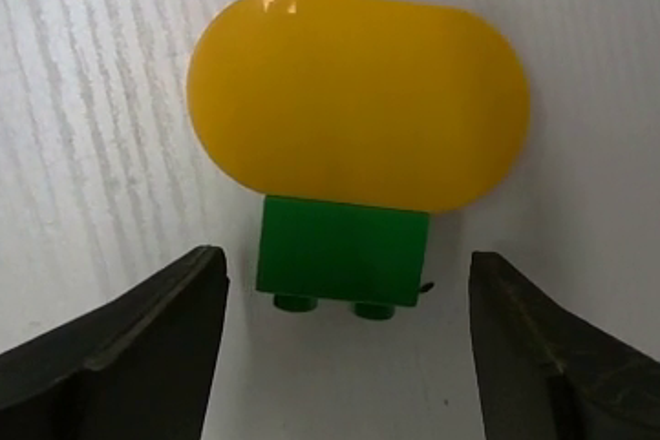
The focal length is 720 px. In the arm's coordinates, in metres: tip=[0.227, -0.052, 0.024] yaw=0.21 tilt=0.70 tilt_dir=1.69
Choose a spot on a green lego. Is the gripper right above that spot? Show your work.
Green lego: pixel (357, 254)
Going straight down, the gripper lands at: (344, 268)
Offset right in the picture: about 0.002 m
Offset up in the picture: about 0.007 m
Picture right, in the arm's axes = (cos(yaw), sin(yaw)) = (cos(0.21), sin(0.21)) = (0.978, 0.208)
Picture up, in the arm's axes = (-sin(yaw), cos(yaw)) = (-0.208, 0.978)
Move = offset right * picture right + offset up * picture up = 0.002 * (0.978, 0.208) + 0.007 * (-0.208, 0.978) = (0.000, 0.007) m
Target = tip + move = (0.227, -0.052) + (0.000, 0.007) = (0.227, -0.045) m
Length of the move = sqrt(0.000^2 + 0.007^2) = 0.007 m
Lined up (within 0.02 m)? 0.007 < 0.02, so yes
